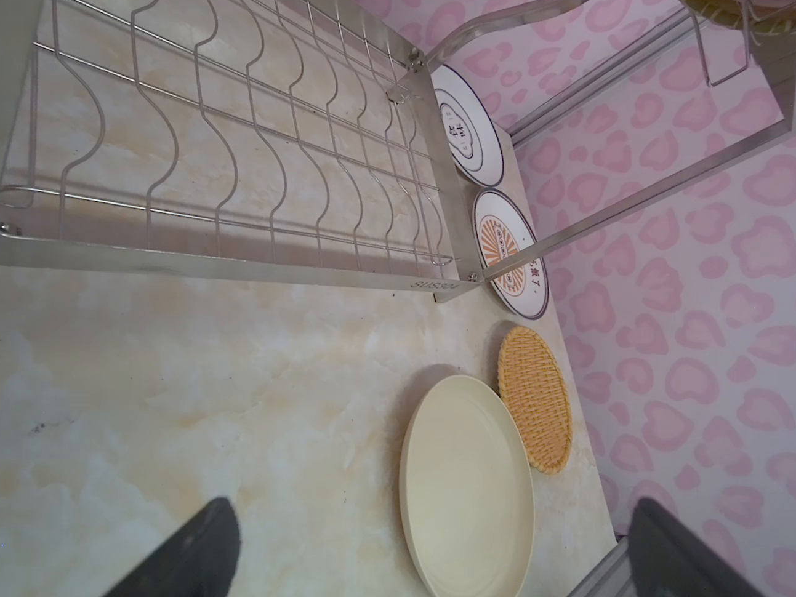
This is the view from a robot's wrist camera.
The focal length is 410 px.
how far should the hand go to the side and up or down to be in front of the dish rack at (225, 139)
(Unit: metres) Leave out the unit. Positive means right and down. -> (-0.158, -0.038)
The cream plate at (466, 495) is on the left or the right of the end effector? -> right
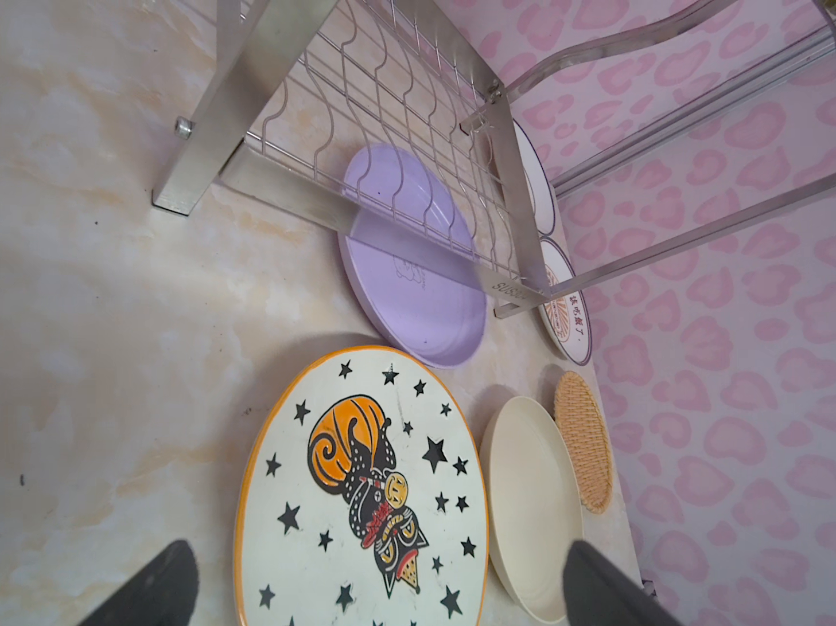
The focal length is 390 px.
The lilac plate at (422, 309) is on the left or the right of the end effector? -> right
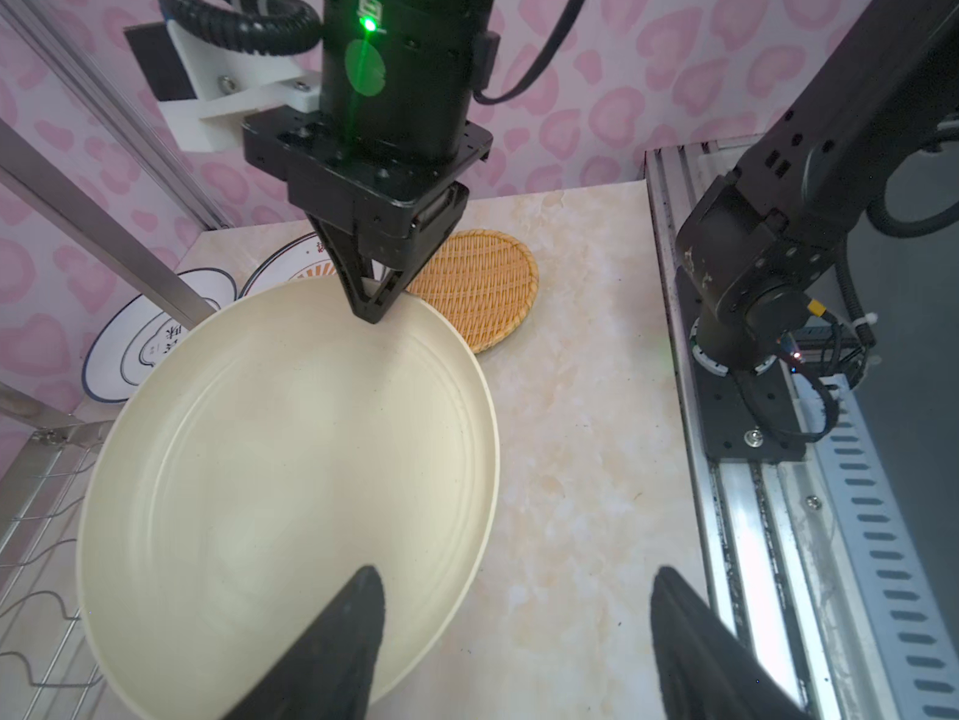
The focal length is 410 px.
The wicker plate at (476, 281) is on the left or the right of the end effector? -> left
